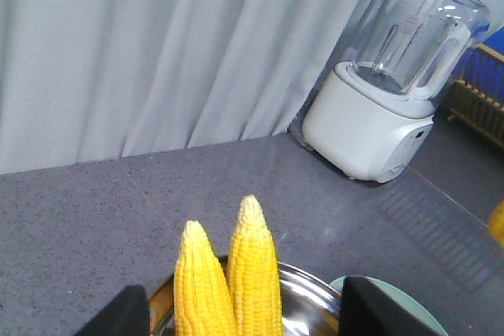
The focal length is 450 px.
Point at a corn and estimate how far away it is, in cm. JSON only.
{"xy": [205, 329], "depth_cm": 33.7}
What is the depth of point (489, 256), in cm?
88.7
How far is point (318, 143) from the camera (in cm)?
91.3
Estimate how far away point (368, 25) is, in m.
0.821
